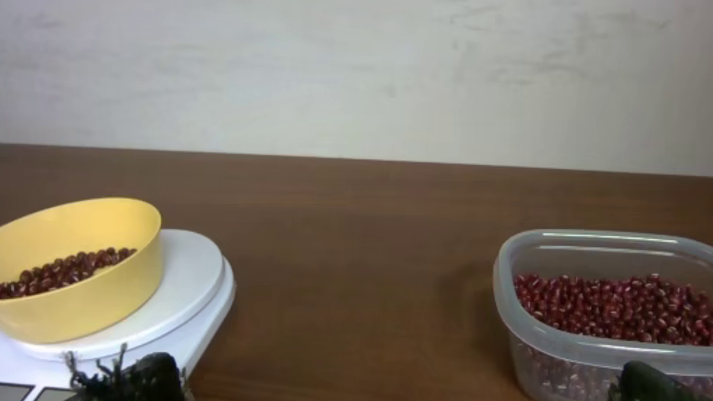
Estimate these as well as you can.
> What's the sideways correction so the jaws line up with the scale at (11, 370)? Round it.
10 in left
> What's the horizontal offset of the yellow bowl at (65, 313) from the tool tip in this view? Round it.
8 in left
> how far do the fingers have to go forward to get to the scale at (11, 370)
Round it.
about 6 in
> From the camera, how far is the yellow bowl? Round it.
about 10 in
